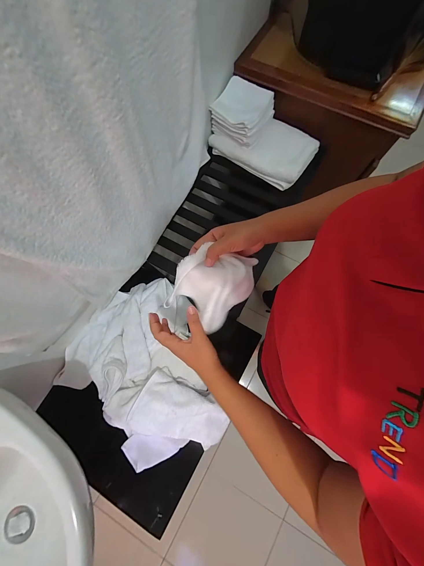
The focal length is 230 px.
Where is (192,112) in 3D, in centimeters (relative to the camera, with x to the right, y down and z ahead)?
(-5.1, -45.4, 60.3)

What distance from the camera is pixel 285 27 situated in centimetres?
77.1

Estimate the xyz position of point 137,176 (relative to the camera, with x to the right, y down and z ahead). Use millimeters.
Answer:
(-165, -235, 502)

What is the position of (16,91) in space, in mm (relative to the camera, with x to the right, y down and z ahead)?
(-222, -217, 257)

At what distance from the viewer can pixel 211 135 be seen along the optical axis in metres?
0.821

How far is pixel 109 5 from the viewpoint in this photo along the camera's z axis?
0.304 meters

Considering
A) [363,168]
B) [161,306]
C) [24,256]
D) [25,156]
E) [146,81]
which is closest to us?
[25,156]

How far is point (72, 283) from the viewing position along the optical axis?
1.647ft

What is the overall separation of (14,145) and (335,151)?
0.921 m

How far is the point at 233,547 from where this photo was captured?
1.032 metres

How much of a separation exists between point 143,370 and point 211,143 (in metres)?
0.795

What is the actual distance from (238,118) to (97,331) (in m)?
0.800

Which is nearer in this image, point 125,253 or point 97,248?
point 97,248

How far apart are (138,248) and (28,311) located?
305 millimetres

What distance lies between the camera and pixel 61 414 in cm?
65.6

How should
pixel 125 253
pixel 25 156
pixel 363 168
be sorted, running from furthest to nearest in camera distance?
pixel 363 168 → pixel 125 253 → pixel 25 156

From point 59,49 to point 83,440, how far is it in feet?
2.741

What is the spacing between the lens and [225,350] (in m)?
0.696

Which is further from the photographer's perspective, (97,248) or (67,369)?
(67,369)

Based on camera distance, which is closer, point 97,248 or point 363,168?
point 97,248

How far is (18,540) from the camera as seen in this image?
18.62 inches

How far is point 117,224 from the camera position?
1.731ft

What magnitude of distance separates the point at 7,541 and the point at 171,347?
552mm
